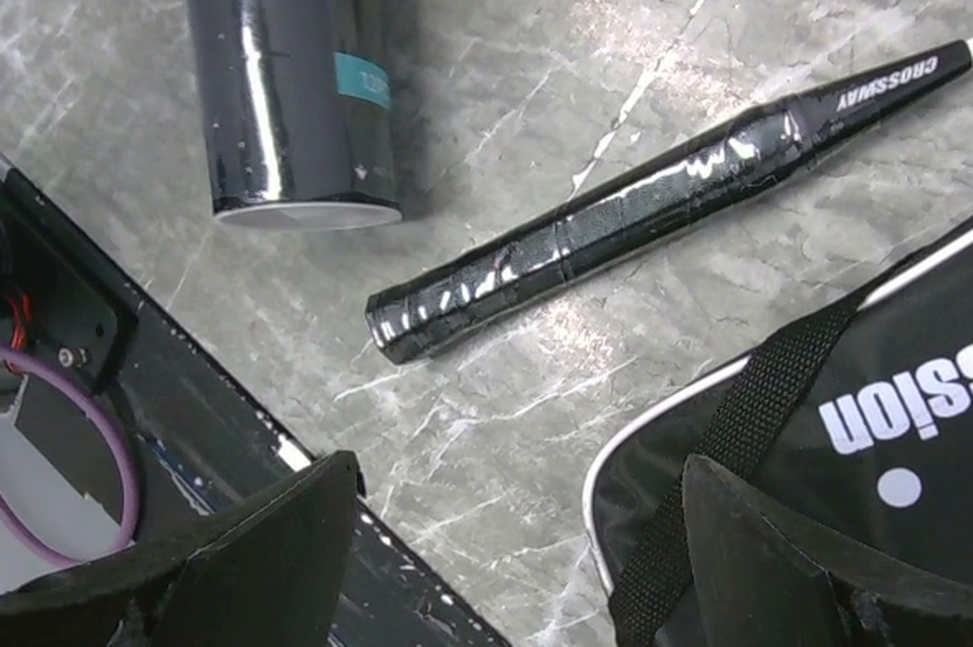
Q1. would 20 cm of forward travel leave the gripper short of the black racket handle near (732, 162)
A1. no

Q2. Right or left: which way to slide the gripper toward the dark tube near (291, 78)?
A2. left

Q3. how far is the dark tube near (291, 78) in front of gripper along the direction its pointing
I need it in centimetres.
A3. 13.4 cm

Q4. Where is the black racket handle left-right relative to the gripper fingers, and how far (centimetres)?
A4. right 6.3 cm

